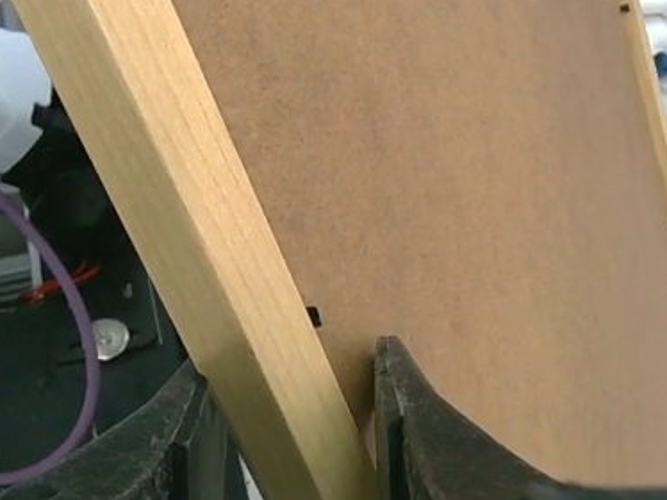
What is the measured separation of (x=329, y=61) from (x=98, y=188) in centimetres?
28.8

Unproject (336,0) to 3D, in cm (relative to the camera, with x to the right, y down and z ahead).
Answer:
(0.1, -5.7, 16.2)

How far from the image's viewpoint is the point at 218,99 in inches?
5.00

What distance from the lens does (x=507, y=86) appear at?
0.230m

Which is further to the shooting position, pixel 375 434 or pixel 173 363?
pixel 173 363

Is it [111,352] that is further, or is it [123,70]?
[111,352]

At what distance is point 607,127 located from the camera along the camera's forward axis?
0.308m

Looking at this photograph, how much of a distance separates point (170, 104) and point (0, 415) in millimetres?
400

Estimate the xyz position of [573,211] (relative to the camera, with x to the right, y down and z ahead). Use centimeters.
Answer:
(8.9, -1.4, 26.0)

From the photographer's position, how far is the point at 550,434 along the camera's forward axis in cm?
21.7

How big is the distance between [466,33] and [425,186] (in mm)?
61

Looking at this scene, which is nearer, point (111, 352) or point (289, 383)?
point (289, 383)

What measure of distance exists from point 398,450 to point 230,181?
50mm

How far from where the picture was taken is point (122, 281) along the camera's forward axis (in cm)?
48.8

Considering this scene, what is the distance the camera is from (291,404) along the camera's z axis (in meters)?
0.117

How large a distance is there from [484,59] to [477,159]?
0.119 feet

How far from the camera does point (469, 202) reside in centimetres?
19.8

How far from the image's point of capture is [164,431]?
0.095 metres

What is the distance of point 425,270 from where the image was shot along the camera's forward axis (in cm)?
17.5

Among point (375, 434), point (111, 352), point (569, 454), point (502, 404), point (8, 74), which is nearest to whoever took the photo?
point (375, 434)

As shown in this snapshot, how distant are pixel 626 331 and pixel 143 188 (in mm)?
239

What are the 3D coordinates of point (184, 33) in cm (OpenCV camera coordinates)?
(-2.6, -3.8, 12.3)

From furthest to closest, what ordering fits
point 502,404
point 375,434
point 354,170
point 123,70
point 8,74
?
point 8,74
point 502,404
point 354,170
point 375,434
point 123,70
